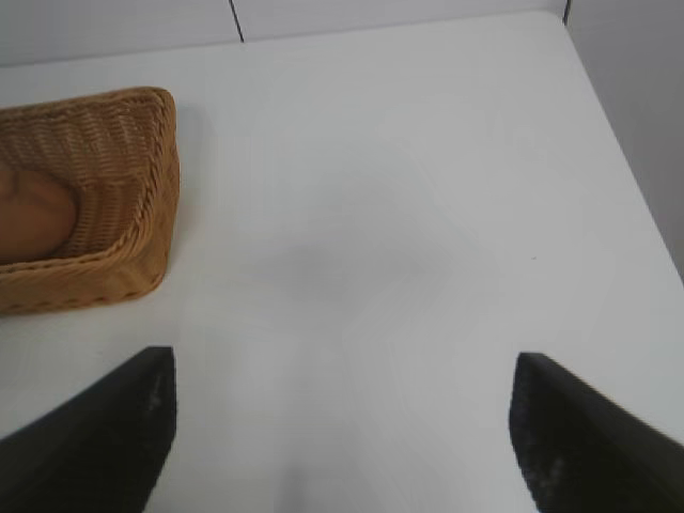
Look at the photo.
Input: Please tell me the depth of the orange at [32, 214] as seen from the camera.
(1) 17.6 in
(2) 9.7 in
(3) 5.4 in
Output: 1
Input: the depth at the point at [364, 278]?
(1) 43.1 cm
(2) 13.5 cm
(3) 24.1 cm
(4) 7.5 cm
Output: 1
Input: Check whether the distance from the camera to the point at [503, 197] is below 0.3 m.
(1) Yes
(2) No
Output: 2
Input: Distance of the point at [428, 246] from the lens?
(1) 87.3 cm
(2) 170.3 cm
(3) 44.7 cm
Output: 3
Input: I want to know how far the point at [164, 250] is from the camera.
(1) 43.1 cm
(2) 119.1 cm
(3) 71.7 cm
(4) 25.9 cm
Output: 1
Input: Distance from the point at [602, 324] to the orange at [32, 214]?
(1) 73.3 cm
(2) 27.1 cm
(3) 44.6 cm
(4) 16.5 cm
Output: 3
